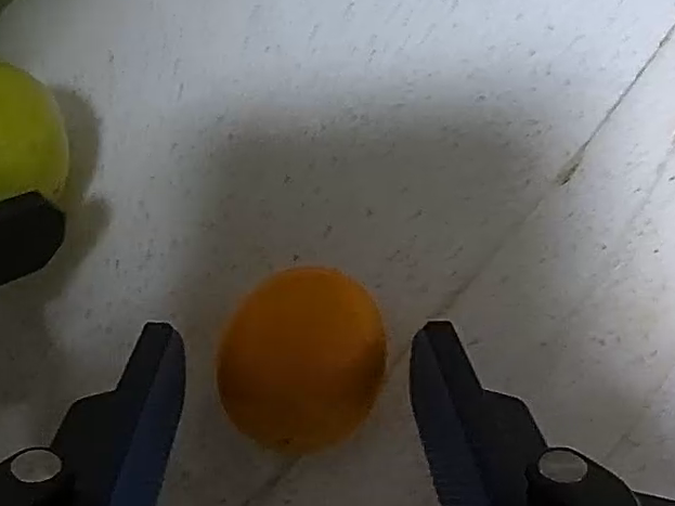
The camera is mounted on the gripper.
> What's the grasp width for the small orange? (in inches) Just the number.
1.2
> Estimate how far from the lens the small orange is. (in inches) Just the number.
4.5
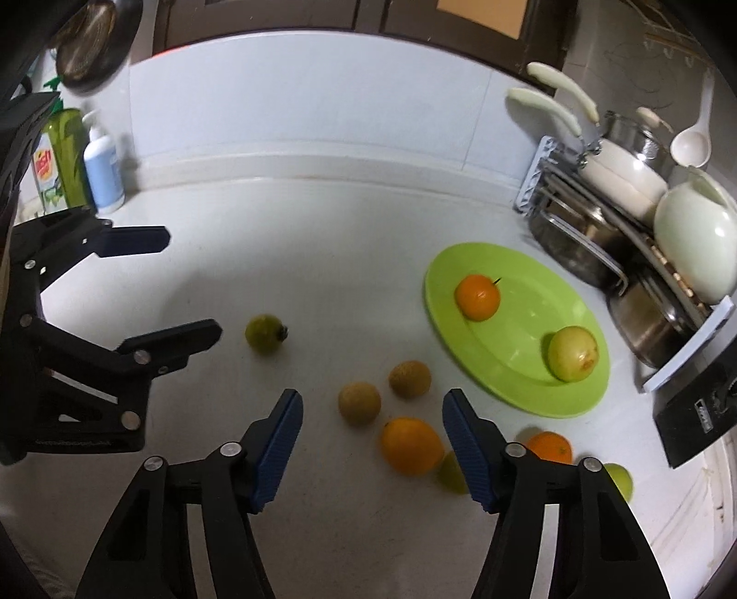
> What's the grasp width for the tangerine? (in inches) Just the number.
1.6
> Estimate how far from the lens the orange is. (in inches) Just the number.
5.6
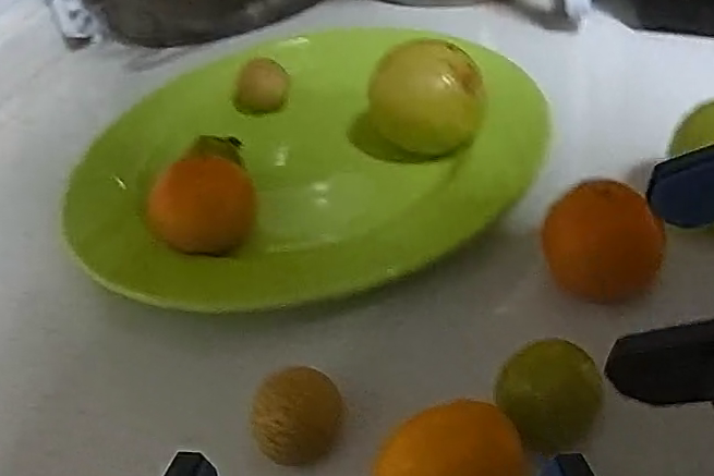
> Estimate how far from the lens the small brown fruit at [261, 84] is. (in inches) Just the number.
12.8
